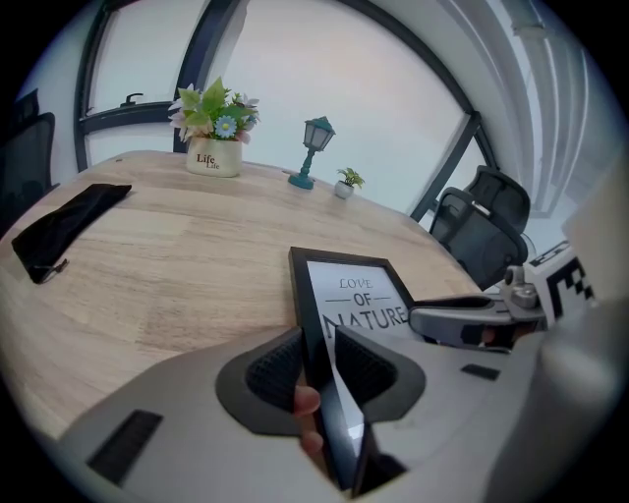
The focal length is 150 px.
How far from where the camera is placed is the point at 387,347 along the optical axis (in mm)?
68

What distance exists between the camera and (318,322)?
11.7 centimetres

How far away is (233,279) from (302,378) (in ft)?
0.328

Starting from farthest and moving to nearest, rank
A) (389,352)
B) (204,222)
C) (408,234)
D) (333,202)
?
1. (408,234)
2. (333,202)
3. (204,222)
4. (389,352)

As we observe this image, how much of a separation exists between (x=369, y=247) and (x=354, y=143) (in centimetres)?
76.7

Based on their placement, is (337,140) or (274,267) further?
(337,140)

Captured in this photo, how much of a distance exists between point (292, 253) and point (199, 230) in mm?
112

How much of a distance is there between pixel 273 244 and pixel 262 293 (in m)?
0.069

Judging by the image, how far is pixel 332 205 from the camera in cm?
35.2

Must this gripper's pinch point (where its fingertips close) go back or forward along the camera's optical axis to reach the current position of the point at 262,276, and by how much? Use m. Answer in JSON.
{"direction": "forward", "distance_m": 0.023}

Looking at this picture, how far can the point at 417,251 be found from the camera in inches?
14.15

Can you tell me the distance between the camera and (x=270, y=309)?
0.112 m

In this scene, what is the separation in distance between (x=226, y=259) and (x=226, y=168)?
0.240 meters

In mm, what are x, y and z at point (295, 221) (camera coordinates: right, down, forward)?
(-35, -49, 230)

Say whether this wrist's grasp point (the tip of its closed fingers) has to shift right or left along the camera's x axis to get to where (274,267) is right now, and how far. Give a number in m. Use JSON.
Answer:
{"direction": "left", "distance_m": 0.051}

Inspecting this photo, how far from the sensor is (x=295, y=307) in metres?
0.120

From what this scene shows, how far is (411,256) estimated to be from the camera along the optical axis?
309mm

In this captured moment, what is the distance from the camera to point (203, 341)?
0.075 meters

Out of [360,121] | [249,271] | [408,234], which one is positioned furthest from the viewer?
[360,121]

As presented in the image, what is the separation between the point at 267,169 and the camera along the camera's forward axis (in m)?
0.411

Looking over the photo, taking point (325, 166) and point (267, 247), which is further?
point (325, 166)

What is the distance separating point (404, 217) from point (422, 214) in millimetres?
601

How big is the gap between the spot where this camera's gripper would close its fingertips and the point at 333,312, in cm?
2.5

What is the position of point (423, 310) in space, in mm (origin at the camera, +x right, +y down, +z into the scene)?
(108, 60, 126)

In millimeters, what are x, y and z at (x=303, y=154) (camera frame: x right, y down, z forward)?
(-76, -528, 710)

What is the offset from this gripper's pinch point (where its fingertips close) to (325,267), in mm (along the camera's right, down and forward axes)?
(2, -36, 54)

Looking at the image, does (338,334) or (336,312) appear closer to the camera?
(338,334)
